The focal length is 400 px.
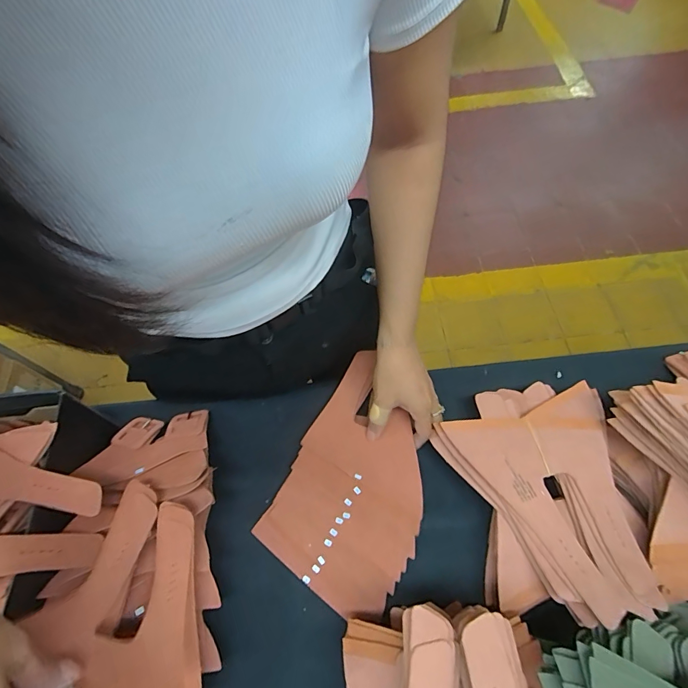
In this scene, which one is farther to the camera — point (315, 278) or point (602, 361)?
point (602, 361)

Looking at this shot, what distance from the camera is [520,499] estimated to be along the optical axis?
40.6 cm

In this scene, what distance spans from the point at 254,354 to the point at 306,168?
0.736 ft

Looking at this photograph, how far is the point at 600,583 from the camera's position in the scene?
1.155 ft

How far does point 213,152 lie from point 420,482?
392mm

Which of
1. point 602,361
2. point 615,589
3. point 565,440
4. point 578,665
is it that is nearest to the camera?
point 578,665

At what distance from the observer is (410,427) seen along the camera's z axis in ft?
1.597

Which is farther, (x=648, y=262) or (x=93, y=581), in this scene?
(x=648, y=262)

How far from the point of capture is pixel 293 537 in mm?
448

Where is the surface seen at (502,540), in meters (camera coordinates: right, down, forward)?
(0.159, 0.198, 0.406)

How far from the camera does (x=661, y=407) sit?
0.370 m

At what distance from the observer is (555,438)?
42.9 cm

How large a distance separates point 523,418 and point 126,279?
41.4 cm

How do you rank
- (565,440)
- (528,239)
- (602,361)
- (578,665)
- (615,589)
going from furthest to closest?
(528,239)
(602,361)
(565,440)
(615,589)
(578,665)

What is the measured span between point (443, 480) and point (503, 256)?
4.333 ft

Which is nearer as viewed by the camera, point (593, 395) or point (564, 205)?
point (593, 395)

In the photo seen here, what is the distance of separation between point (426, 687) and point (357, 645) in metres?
0.085

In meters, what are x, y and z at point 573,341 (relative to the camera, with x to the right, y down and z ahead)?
(0.791, -0.008, 1.393)

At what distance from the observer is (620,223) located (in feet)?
5.235

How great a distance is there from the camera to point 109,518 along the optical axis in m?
0.405

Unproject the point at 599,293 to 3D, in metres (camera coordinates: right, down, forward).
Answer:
(0.928, -0.184, 1.465)

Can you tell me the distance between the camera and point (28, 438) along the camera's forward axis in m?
0.403

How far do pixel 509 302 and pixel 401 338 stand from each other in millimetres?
1187
